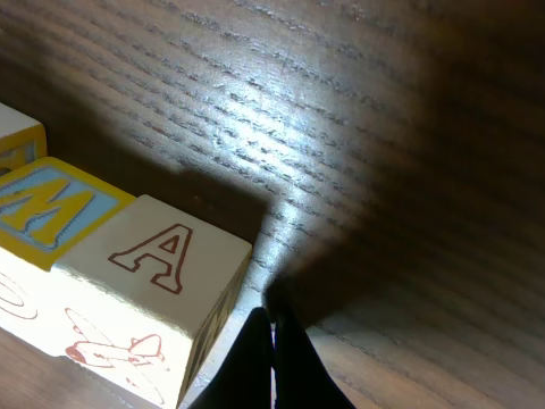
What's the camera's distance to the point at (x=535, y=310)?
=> 7.2 cm
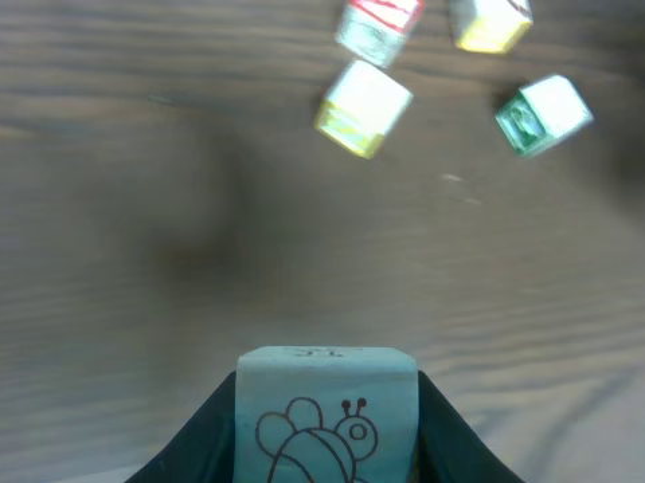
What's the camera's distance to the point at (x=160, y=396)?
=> 19.3 cm
